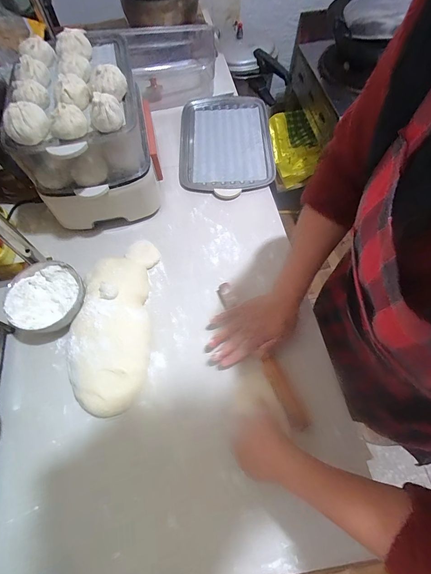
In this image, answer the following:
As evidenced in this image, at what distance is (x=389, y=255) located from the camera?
207 millimetres

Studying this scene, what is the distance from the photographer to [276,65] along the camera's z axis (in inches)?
47.11

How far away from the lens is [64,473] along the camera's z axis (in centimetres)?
41.1

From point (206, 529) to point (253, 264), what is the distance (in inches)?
17.77

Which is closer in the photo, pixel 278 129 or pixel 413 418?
pixel 413 418

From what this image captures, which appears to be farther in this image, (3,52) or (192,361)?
(3,52)

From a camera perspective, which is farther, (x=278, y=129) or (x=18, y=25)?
(x=278, y=129)

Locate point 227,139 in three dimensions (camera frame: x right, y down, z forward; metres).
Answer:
(0.030, -0.401, 0.766)

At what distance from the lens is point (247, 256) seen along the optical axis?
59.1 centimetres

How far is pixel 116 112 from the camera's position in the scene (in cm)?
46.9

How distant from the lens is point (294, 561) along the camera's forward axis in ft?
1.216

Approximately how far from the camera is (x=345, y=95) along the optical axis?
1.332 m

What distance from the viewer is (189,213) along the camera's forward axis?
25.69 inches

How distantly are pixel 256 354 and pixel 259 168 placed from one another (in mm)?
475

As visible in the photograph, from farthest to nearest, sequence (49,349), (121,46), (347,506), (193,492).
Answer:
(121,46), (49,349), (193,492), (347,506)

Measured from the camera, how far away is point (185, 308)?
53.8cm

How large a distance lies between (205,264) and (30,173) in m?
0.371

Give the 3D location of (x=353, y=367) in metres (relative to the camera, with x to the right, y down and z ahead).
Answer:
(0.277, 0.163, 0.562)

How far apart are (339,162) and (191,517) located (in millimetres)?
535

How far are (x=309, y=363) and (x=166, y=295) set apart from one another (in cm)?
29.2

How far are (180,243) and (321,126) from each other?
1158 millimetres

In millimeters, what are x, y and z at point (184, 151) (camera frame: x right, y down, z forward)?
(-85, -367, 758)

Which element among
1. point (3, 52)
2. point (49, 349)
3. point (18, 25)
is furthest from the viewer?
point (18, 25)
